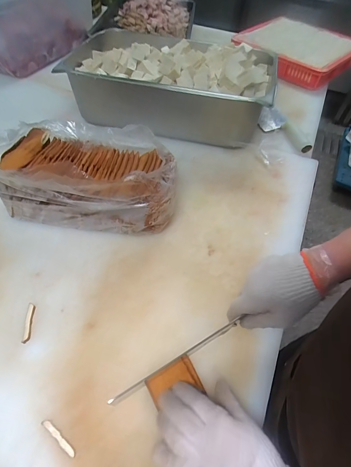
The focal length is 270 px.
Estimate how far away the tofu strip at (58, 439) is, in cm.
34.5
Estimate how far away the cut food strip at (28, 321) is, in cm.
42.8
